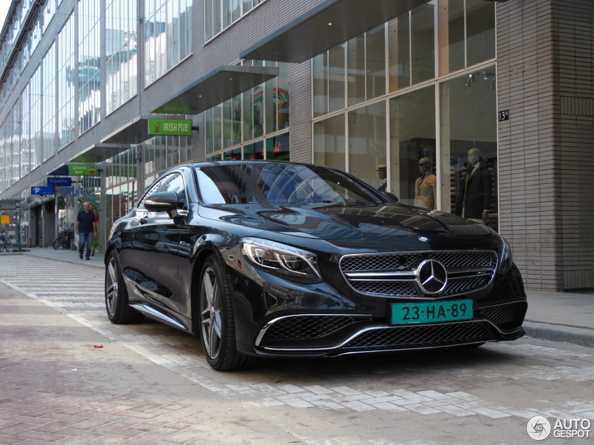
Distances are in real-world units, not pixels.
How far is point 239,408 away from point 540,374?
6.55 ft

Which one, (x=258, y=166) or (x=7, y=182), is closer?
(x=258, y=166)

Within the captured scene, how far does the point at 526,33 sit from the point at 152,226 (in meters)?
6.15

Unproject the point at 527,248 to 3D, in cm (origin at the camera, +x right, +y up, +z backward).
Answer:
(312, -35, -936)

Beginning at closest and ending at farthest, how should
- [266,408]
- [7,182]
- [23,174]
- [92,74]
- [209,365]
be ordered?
1. [266,408]
2. [209,365]
3. [92,74]
4. [23,174]
5. [7,182]

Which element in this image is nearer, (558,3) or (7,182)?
(558,3)

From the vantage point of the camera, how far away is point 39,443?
3176 millimetres

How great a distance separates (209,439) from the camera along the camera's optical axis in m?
3.18

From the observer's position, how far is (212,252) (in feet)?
15.5

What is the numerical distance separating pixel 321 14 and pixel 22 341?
7.70 m

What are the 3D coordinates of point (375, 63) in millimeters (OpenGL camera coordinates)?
(1519, 3068, -13367)

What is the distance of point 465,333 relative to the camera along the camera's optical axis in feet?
14.4

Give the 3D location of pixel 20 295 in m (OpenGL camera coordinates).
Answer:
(-4.37, -1.16, -10.96)

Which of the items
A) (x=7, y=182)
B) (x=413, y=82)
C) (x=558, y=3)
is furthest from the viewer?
(x=7, y=182)

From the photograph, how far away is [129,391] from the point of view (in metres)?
4.21

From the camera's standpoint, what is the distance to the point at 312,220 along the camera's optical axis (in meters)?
4.61

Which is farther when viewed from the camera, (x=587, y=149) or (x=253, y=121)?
(x=253, y=121)

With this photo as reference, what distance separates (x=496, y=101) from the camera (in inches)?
395

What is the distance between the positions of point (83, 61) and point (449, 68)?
34.3 m

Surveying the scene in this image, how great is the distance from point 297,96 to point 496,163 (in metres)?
7.23

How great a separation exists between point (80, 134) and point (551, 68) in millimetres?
37360

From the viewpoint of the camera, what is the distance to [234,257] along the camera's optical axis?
4.36 meters

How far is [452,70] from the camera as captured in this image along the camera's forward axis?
11094 mm
